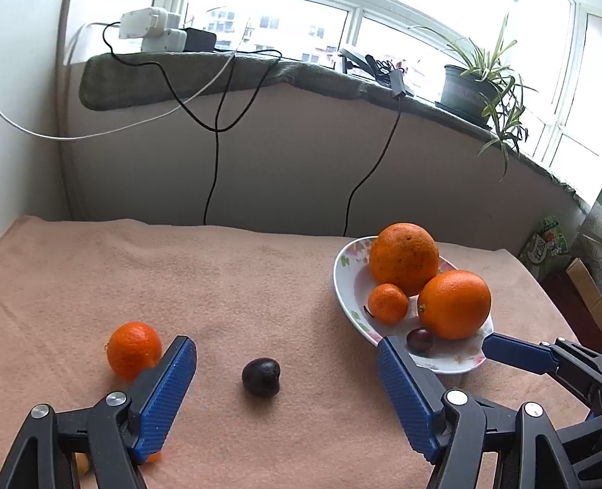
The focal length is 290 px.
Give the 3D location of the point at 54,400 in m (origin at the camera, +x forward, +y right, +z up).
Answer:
(0.120, -0.165, -0.102)

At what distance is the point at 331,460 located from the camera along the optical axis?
14.6 centimetres

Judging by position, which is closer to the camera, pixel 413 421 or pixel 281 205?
pixel 413 421

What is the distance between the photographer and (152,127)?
1.157ft

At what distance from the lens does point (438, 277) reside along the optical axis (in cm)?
24.3

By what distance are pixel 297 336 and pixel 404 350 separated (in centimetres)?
13.6

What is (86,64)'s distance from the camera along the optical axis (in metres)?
0.27

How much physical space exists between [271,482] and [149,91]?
17.59 inches

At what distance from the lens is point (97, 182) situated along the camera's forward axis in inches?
14.85

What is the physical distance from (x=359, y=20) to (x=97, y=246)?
4.032 ft

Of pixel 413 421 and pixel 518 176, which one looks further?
pixel 518 176

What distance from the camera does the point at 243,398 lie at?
0.562 feet

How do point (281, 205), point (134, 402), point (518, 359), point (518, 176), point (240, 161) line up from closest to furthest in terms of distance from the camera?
point (134, 402) < point (518, 359) < point (240, 161) < point (281, 205) < point (518, 176)

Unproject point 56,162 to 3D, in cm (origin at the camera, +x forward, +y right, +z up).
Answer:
(32.8, -38.6, 14.0)

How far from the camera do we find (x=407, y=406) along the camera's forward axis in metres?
0.08

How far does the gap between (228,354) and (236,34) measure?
1175 millimetres

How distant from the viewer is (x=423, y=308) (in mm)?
238

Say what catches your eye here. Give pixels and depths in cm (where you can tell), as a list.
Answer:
- potted plant (475, 86): 45.5 cm
- flowered white plate (349, 279): 26.5 cm
- power strip (152, 29)
- tangerine (133, 350): 14.7 cm
